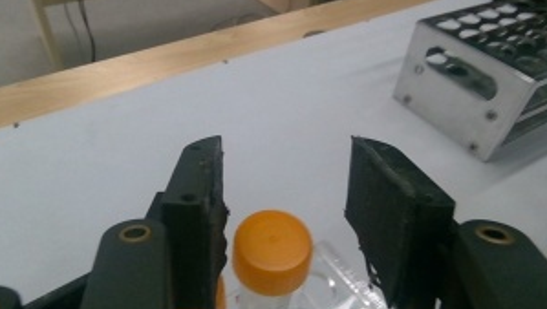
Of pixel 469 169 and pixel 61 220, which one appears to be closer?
pixel 61 220

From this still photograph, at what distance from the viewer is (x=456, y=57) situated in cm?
31.6

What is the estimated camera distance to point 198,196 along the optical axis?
7.6 cm

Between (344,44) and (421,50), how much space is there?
0.127 m

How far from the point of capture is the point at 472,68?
0.307 metres

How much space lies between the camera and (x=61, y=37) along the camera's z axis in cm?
159.1

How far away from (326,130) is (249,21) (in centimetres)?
185.7

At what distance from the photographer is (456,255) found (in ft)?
0.244

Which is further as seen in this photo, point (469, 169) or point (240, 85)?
point (240, 85)

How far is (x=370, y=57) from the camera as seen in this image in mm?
426

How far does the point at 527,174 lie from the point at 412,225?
0.281 metres

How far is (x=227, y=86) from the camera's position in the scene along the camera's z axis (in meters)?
0.371

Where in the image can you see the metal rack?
(518,74)

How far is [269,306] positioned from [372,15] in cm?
52.3

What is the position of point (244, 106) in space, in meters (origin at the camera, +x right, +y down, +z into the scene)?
(-0.026, -0.042, 0.350)

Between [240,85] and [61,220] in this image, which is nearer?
[61,220]

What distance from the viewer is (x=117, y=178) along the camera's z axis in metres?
0.277

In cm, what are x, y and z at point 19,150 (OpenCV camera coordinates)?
(-19.4, -0.3, 28.9)
